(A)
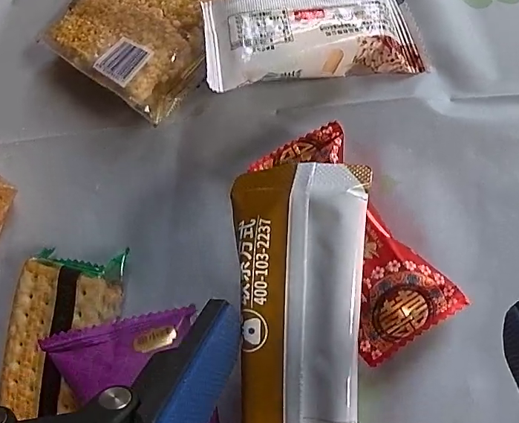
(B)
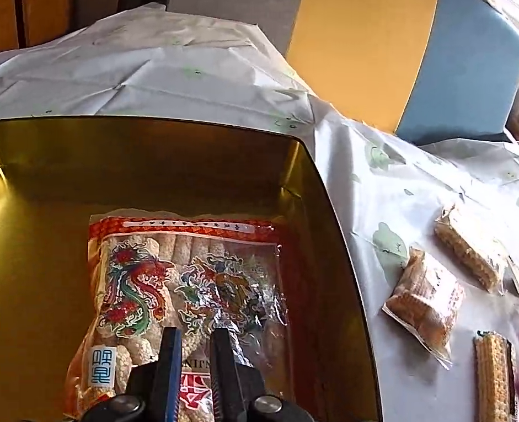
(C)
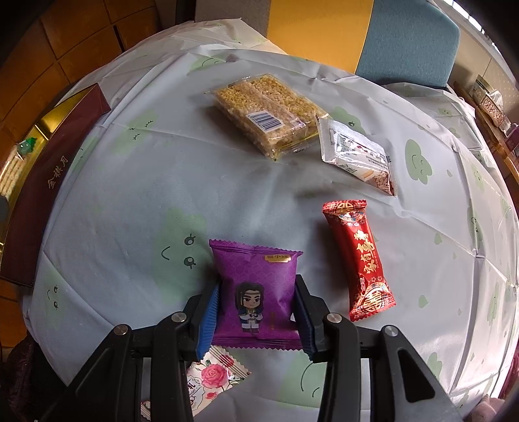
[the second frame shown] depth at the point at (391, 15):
800 millimetres
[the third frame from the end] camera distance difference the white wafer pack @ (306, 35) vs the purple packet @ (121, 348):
34 millimetres
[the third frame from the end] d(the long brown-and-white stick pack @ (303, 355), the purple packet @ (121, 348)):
59 millimetres
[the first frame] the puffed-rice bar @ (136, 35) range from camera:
195 millimetres
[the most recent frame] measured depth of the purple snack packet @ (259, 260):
103 millimetres
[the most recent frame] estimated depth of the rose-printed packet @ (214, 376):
89 millimetres
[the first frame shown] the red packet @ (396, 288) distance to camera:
134 millimetres
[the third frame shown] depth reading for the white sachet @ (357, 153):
138 millimetres
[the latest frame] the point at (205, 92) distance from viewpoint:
189 millimetres
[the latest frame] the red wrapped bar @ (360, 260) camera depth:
112 millimetres
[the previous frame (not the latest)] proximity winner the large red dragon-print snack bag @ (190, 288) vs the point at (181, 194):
The large red dragon-print snack bag @ (190, 288)
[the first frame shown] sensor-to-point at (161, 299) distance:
172 millimetres
